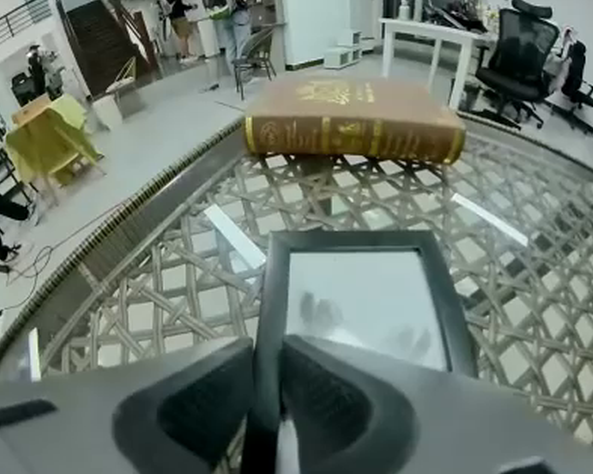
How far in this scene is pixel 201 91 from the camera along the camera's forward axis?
8.657 feet

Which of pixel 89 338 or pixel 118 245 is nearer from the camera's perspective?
pixel 89 338

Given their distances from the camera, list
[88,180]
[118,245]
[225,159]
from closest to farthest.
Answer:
[118,245]
[225,159]
[88,180]

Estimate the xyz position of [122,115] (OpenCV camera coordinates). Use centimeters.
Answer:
(-232.0, -165.0, 232.1)

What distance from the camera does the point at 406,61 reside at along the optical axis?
3166 mm

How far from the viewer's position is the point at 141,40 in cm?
286.5

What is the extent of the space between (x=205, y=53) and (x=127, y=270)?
15.979ft

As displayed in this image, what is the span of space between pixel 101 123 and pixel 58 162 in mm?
1437

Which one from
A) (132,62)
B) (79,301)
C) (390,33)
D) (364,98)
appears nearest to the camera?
(79,301)

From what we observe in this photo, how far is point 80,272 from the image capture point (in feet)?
0.507

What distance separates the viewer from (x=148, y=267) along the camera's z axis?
0.166 metres

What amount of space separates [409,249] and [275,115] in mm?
167

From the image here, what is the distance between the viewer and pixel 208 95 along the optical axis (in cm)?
244.2

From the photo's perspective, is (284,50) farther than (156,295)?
Yes

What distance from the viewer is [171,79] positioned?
2.558 metres

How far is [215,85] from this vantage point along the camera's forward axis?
2654 mm

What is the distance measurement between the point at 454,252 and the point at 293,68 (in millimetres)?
3656

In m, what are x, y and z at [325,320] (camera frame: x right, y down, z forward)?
(0.015, 0.043, 0.115)

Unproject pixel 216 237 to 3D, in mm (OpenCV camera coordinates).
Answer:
(-67, 1, 184)

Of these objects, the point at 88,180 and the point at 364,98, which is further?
the point at 88,180

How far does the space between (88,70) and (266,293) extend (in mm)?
5962

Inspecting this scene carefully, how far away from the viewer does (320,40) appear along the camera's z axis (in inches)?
110.03

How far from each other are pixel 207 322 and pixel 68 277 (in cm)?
14.7
